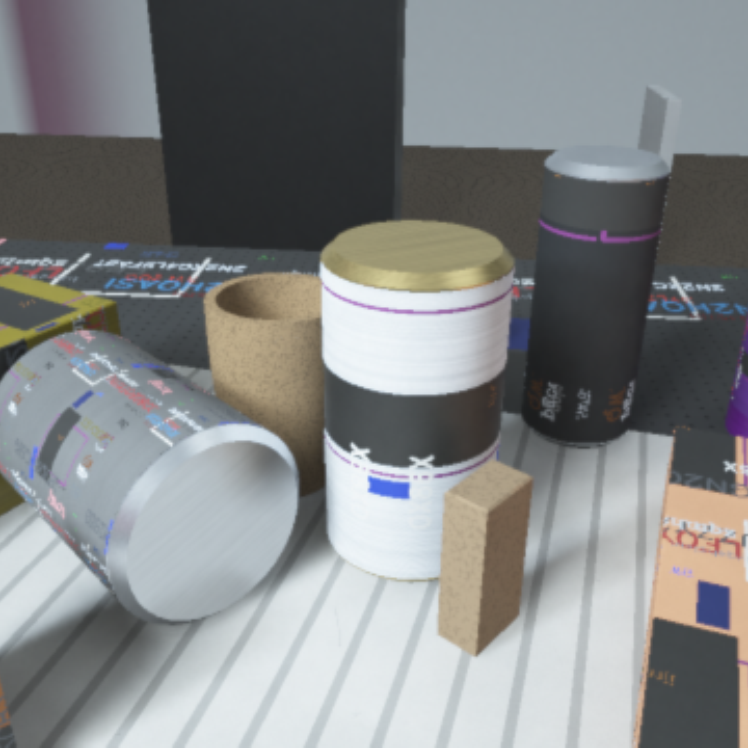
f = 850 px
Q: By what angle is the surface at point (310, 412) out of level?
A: 86 deg
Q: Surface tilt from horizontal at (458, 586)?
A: 90 deg
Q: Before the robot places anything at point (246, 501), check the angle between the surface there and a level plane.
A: 90 deg
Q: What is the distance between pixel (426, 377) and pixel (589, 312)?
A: 12.5 cm
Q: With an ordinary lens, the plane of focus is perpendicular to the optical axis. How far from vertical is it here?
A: 26 deg
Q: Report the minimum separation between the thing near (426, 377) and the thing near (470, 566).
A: 1.2 cm
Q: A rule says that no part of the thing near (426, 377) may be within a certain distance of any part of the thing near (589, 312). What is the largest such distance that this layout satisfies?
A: 6.5 cm
